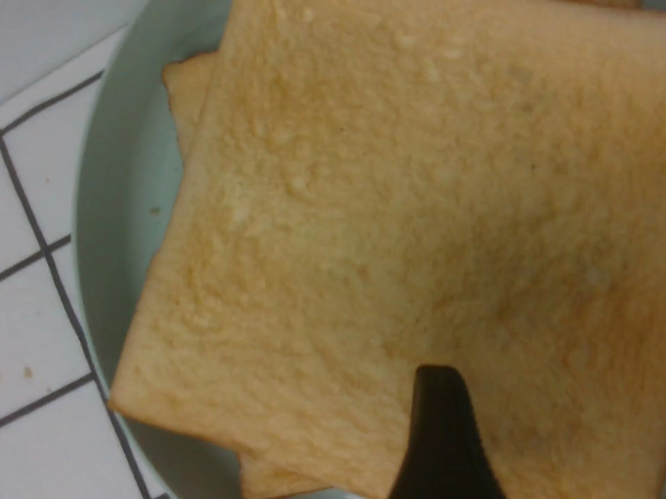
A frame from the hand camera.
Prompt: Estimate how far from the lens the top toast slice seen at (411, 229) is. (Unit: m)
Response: approximately 0.132 m

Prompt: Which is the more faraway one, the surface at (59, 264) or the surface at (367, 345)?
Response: the surface at (59, 264)

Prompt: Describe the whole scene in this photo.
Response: Golden-brown slices that look like toasted bread are stacked on a pale blue-green plate. The plate rests on a white surface with dark grid lines. A dark gripper finger reaches in from the bottom edge, over the top slice.

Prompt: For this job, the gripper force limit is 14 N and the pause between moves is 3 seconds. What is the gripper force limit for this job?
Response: The gripper force limit is 14 N.

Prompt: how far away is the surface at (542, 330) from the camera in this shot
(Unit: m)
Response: approximately 0.125 m

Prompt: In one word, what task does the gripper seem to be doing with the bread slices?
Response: Stacking

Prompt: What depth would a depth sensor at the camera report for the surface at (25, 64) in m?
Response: approximately 0.204 m

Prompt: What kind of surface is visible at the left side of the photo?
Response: It is a white surface with a grid of dark lines.

